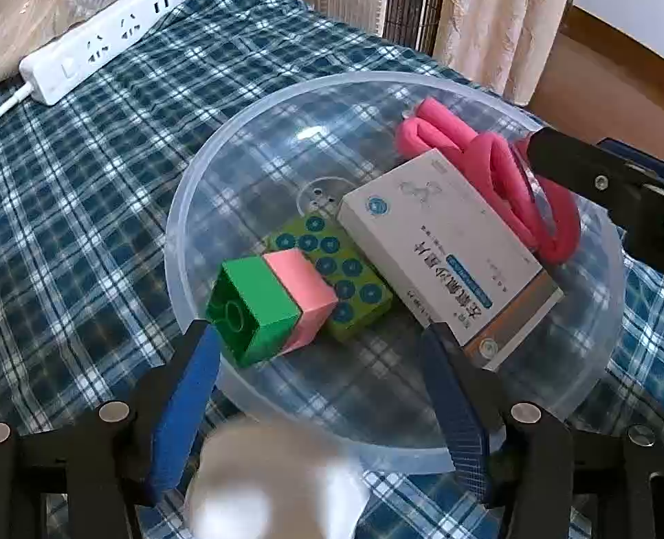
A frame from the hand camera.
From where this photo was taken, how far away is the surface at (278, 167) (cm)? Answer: 24.5 centimeters
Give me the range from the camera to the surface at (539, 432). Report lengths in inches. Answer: 2.8 inches
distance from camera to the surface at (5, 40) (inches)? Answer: 10.3 inches
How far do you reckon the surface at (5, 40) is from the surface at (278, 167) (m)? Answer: 0.307 meters
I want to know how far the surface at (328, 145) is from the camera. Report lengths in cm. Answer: 25.6 centimeters
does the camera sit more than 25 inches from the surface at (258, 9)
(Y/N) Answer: N
